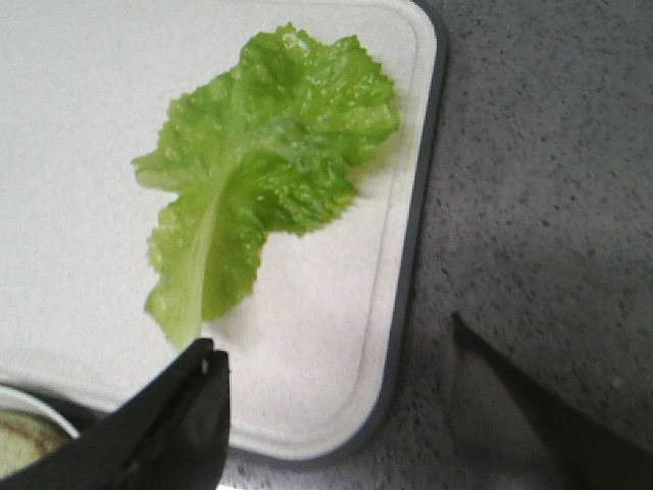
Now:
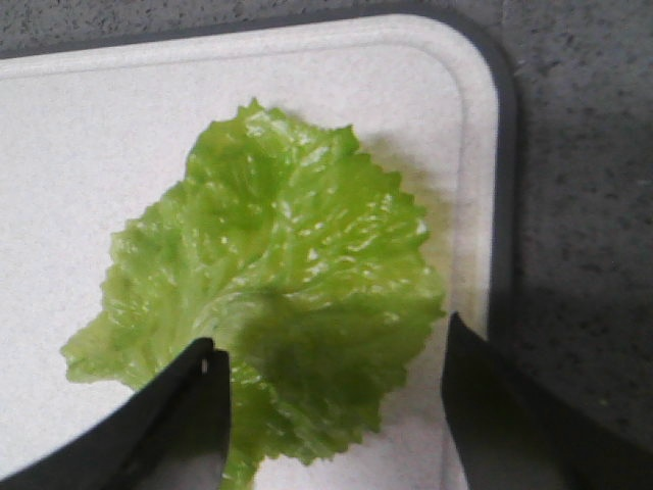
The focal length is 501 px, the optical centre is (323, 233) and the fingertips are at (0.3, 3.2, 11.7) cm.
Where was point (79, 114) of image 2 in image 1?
[147, 25]
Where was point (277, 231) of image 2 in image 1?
[298, 95]
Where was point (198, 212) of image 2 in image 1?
[247, 81]
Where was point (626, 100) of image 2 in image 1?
[504, 56]
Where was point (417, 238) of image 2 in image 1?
[388, 96]
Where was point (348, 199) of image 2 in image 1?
[349, 74]
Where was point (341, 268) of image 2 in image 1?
[339, 113]
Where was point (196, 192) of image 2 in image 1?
[246, 69]
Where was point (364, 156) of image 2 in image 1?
[362, 50]
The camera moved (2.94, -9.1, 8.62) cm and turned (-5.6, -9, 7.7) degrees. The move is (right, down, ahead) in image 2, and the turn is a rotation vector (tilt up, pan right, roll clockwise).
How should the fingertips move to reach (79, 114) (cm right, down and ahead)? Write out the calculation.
Same point in image 1: (147, 25)
Lens distortion: small
With the camera's turn undone = (147, 25) rotated by (5.6, 9, -7.7) degrees = (197, -3)
Shift in x = 197 − 79 = 118 px
Pixels from centre = 197 − 323 = -126 px
Depth = (focal length × move right − pixels from centre × move ahead) ÷ shift = (501 × 2.94 − (-126) × 8.62) ÷ 118 = (1472.94 − (-1086.12)) ÷ 118 = 2559.06 ÷ 118 = 21.7 cm
Right of the camera = (x − centre x) × depth ÷ focal length = (79 − 323) × 21.7 ÷ 501 = -10.6 cm
Down from the camera = (y − centre y) × depth ÷ focal length = (114 − 233) × 21.7 ÷ 501 = -5.2 cm
Offset = (right, down, depth) − fingertips = (-10.6, -5.2, 21.7) − (0.3, 3.2, 11.7) = (-10.9, -8.4, 10.0) cm
Between the fingers? no
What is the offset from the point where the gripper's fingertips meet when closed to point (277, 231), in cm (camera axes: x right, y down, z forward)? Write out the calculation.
Same point in image 1: (298, 95)
Lens distortion: small
With the camera's turn undone = (298, 95) rotated by (5.6, 9, -7.7) degrees = (355, 40)
Shift in y = 40 − 231 = -191 px
Pixels from centre = 40 − 233 = -193 px
Depth = (focal length × move down − pixels from centre × move ahead) ÷ shift = (501 × (-9.1) − (-193) × 8.62) ÷ (-191) = (-4559.1 − (-1663.66)) ÷ (-191) = -2895.44 ÷ (-191) = 15.2 cm
Right of the camera = (x − centre x) × depth ÷ focal length = (277 − 323) × 15.2 ÷ 501 = -1.4 cm
Down from the camera = (y − centre y) × depth ÷ focal length = (231 − 233) × 15.2 ÷ 501 = -0.1 cm
Offset = (right, down, depth) − fingertips = (-1.4, -0.1, 15.2) − (0.3, 3.2, 11.7) = (-1.7, -3.3, 3.5) cm
Between the fingers? no
